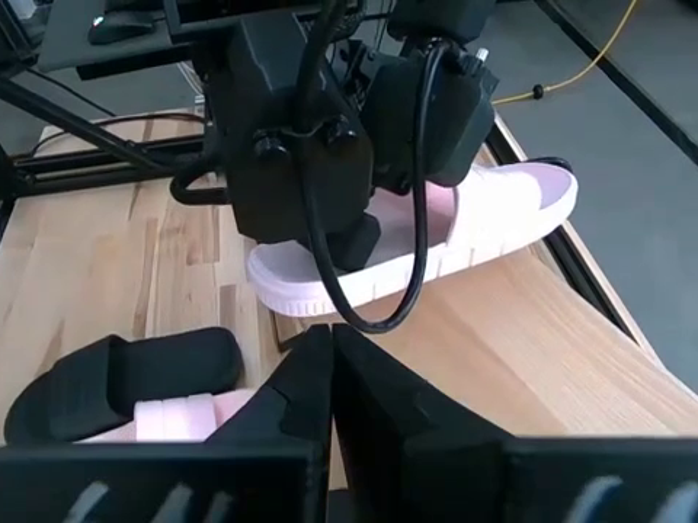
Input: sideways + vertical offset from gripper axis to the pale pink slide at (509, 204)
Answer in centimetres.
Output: right by 14.5 cm, then down by 2.2 cm
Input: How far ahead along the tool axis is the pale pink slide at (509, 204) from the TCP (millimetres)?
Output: roughly 234 mm
